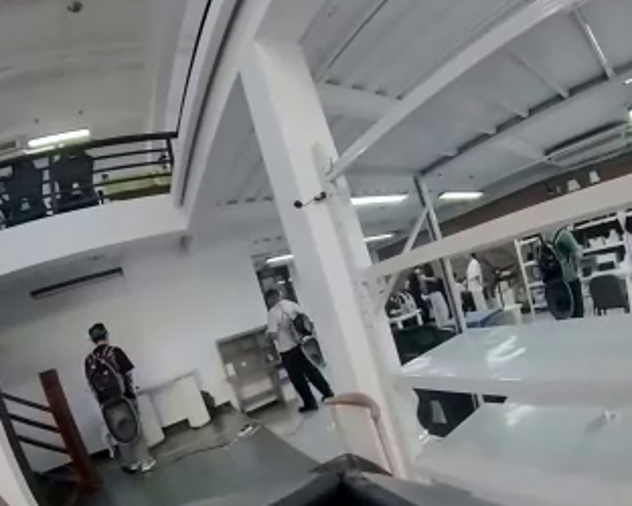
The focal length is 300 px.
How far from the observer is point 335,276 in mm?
1202

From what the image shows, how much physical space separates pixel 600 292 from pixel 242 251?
4.868 metres

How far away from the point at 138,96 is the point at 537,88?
6.920m

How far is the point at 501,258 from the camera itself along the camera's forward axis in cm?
540.7

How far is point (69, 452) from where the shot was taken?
2.166m

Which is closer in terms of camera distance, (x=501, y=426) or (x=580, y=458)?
(x=580, y=458)

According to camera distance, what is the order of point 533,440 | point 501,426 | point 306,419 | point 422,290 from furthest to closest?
point 422,290 → point 306,419 → point 501,426 → point 533,440

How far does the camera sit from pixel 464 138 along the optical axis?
3.970 feet

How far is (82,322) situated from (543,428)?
4.659 metres

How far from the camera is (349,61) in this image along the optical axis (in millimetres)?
2062

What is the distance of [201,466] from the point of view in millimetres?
2336

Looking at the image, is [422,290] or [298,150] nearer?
[298,150]

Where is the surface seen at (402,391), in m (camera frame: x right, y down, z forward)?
(0.363, 0.576, 1.166)

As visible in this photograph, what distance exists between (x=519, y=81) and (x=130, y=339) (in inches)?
176.00

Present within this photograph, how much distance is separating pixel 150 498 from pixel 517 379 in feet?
9.177

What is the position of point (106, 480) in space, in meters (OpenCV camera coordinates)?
(-2.308, 2.247, 2.343)

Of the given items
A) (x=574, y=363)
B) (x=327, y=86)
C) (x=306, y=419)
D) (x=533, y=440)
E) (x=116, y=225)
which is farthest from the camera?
(x=306, y=419)

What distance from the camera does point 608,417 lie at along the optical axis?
773 millimetres

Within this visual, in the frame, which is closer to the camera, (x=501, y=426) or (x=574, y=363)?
(x=574, y=363)

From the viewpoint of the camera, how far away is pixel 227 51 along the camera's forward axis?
1654mm

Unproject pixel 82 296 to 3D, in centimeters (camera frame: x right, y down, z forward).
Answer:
(-302.7, 42.0, 348.2)

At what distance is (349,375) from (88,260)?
3984mm

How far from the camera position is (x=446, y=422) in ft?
5.091
